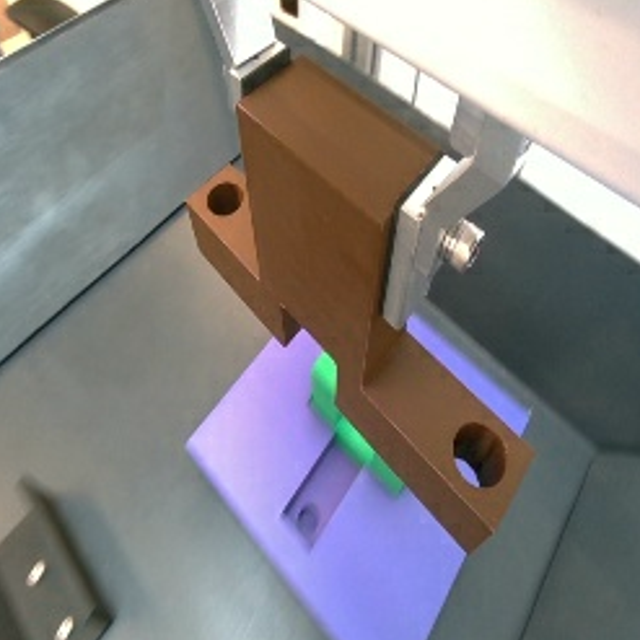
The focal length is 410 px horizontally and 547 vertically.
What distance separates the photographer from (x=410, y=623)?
0.31 meters

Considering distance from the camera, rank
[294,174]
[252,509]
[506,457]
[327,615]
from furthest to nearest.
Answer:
[252,509] > [327,615] > [506,457] > [294,174]

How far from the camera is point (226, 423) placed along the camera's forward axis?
14.81 inches

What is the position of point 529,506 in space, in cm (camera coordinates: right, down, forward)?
(21.0, 14.0, 40.8)

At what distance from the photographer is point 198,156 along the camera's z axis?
0.57 m

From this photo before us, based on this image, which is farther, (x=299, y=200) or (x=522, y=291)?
(x=522, y=291)

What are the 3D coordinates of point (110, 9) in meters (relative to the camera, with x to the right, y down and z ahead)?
(-0.260, -0.289, 0.486)

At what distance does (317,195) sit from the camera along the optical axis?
0.12 meters

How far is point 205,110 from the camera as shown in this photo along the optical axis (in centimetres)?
57.4

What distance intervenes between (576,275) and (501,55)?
383 mm

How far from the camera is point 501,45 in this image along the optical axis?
64mm

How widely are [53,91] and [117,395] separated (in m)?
0.28

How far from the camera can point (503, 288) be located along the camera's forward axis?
438mm

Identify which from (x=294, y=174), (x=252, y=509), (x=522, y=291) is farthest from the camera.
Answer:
(x=522, y=291)

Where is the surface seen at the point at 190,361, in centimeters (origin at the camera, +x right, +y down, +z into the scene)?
(-14.9, 3.6, 46.2)

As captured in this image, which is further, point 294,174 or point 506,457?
point 506,457

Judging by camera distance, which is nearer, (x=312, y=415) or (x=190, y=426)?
(x=312, y=415)

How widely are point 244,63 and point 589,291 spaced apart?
37.3 cm

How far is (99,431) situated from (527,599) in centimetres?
44.1

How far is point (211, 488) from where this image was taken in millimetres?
405

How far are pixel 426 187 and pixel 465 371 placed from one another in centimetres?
32.4

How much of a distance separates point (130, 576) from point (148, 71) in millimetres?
455

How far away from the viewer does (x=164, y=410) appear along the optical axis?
43.7 centimetres
